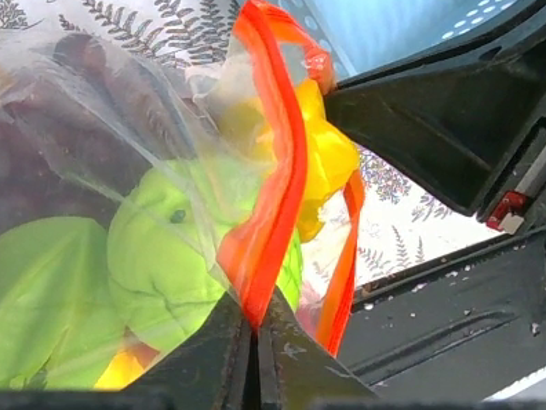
The z-distance from the camera to the point at [388, 181] is 45 centimetres.
The actual distance between the point at [200, 11] and the point at [370, 308] is close to 24 centimetres.
The point at [17, 116] appears at a camera distance of 25 centimetres.
